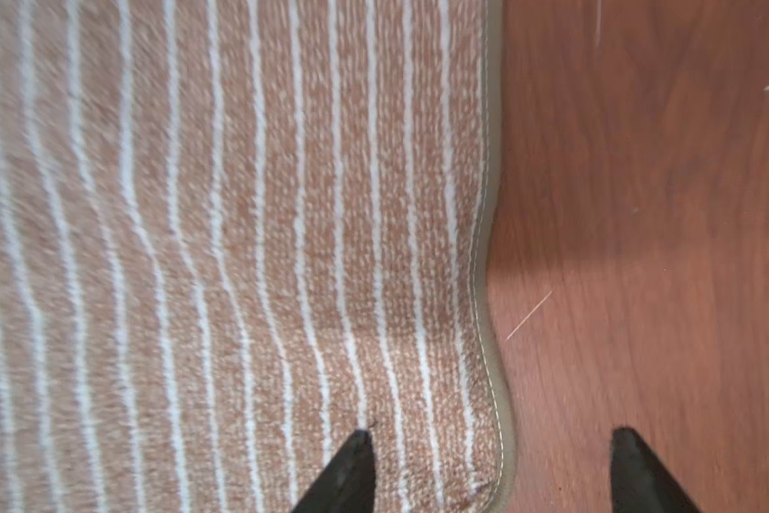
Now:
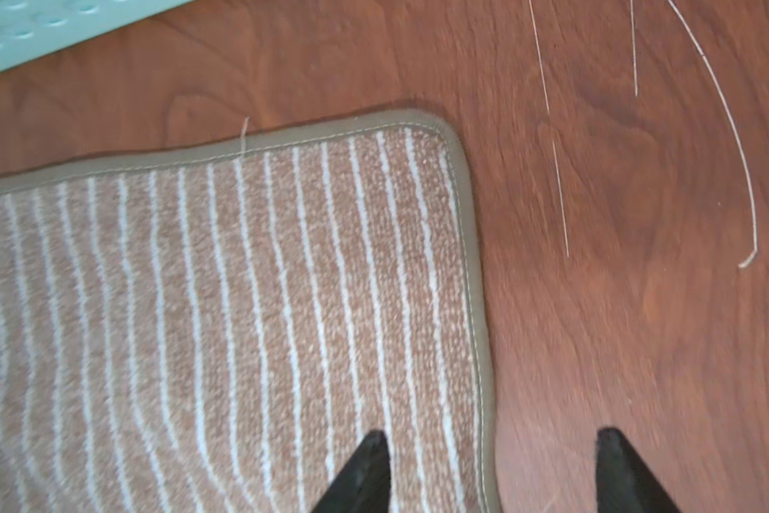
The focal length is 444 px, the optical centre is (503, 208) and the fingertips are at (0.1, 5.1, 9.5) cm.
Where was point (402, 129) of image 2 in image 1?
out of view
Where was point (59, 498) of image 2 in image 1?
out of view
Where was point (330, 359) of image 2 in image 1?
[307, 111]
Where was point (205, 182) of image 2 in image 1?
out of view
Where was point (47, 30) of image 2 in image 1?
out of view
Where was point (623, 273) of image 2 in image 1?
[651, 76]
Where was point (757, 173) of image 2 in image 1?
out of view
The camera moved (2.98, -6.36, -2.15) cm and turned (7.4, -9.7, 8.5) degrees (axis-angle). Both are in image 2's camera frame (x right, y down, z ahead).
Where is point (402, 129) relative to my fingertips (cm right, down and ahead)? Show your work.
In image 1: out of view, so can't triangulate
Depth ≈ 19.6 cm
Right of the camera ≈ -4.4 cm
Down from the camera ≈ -3.2 cm
From the fingertips = (right, down, depth) - fingertips = (-4.4, -3.2, 19.6) - (0.1, 5.1, 9.5) = (-4.5, -8.3, 10.1) cm
Between the fingers? no
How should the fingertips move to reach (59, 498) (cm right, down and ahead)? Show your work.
In image 1: out of view, so can't triangulate
Depth ≈ 19.5 cm
Right of the camera ≈ -19.5 cm
Down from the camera ≈ 12.0 cm
From the fingertips = (right, down, depth) - fingertips = (-19.5, 12.0, 19.5) - (0.1, 5.1, 9.5) = (-19.6, 6.9, 10.0) cm
Between the fingers? no
